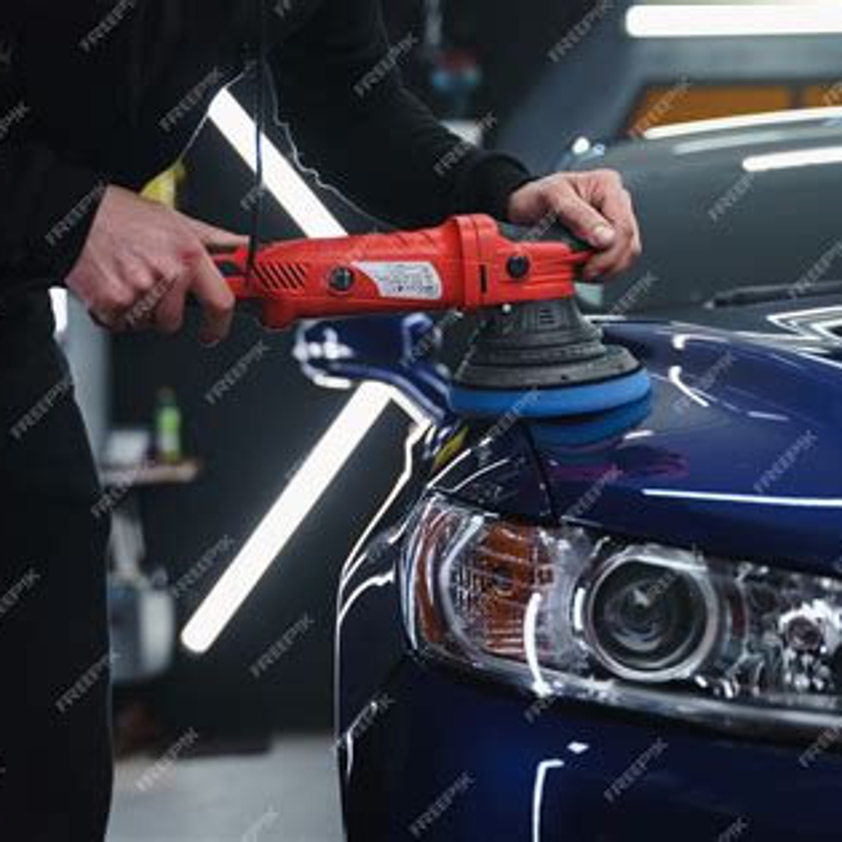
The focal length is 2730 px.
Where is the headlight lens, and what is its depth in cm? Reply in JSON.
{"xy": [704, 632], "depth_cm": 196.6}
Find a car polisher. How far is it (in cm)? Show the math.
Position in the image: (461, 279)
Edge pixels: (220, 252), (642, 370)
Size in pixels = sqrt((642 - 220)^2 + (370 - 252)^2) = 438 px
Actual size: about 34.5 cm
Depth = focal length * actual size / size in pixels = 2730 * 34.5 / 438 = 215.0 cm
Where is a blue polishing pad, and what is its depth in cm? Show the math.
Position in the image: (551, 396)
Edge pixels: (450, 407), (650, 388)
Size in pixels = sqrt((650 - 450)^2 + (407 - 388)^2) = 201 px
Actual size: about 15.8 cm
Depth = focal length * actual size / size in pixels = 2730 * 15.8 / 201 = 214.6 cm
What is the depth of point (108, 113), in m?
2.149
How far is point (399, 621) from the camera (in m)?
2.122
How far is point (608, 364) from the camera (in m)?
2.146
